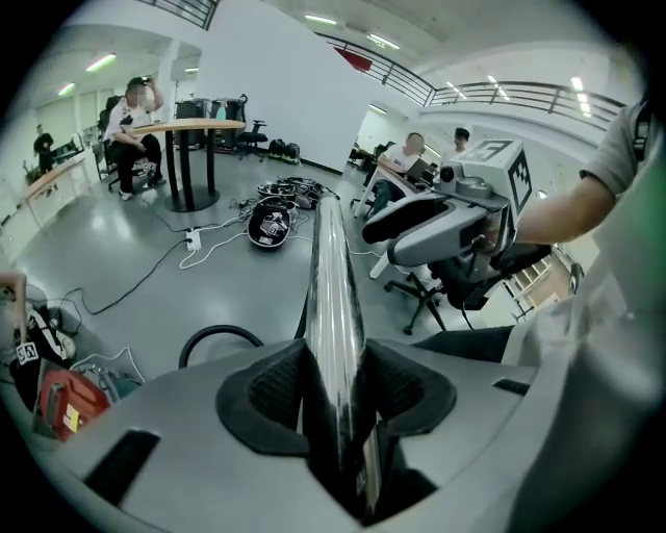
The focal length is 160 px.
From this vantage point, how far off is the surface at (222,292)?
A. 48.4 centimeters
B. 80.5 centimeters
B. 80.5 centimeters
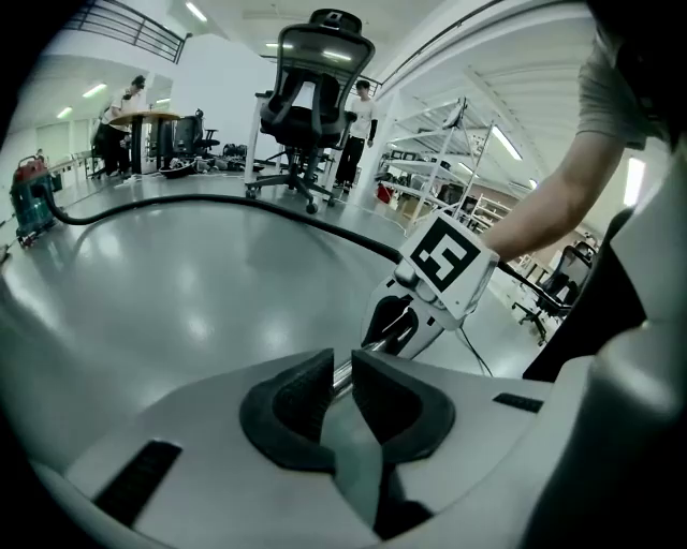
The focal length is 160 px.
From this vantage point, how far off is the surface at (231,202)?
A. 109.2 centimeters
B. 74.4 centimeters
B. 74.4 centimeters
